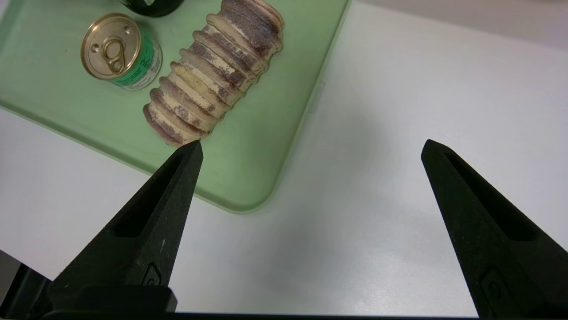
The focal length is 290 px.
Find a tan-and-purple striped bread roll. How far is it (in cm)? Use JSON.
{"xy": [222, 65], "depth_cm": 24.3}
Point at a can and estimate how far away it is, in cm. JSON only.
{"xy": [121, 51], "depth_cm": 26.8}
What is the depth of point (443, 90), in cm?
24.6
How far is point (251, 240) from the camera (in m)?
0.261
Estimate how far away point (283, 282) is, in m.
0.251
